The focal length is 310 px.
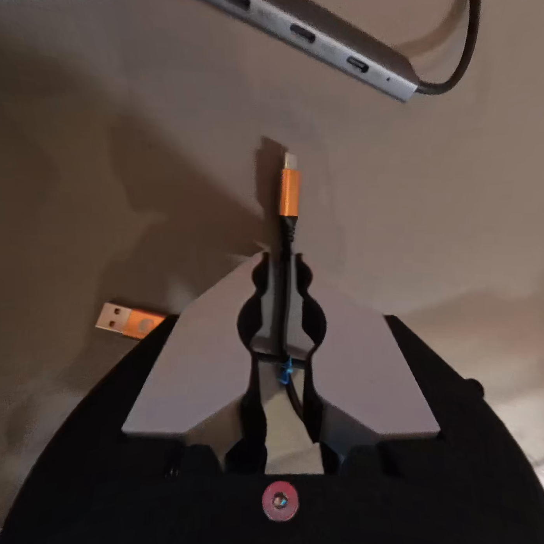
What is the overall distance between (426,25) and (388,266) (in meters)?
0.112

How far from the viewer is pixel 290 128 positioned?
0.147 m

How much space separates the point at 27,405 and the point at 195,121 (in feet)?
0.516

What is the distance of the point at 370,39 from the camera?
110mm

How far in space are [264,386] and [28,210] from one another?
0.449 ft

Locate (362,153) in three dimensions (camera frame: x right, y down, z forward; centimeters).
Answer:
(4.4, -5.7, 15.3)

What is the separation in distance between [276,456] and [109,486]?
143 mm

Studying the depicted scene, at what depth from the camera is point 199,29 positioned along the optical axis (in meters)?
0.136

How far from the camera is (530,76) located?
6.13 inches

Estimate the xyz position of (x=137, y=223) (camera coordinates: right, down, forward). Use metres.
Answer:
(-0.061, -0.021, 0.147)

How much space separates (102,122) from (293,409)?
167 mm

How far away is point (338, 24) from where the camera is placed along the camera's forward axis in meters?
0.104

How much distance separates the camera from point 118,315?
146 millimetres

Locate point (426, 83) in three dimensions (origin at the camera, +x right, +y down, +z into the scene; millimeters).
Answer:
(71, -85, 144)

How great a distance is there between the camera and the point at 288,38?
0.099 m

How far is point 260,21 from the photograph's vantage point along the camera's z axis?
9.5cm

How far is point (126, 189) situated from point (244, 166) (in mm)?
53

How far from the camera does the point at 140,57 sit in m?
0.136
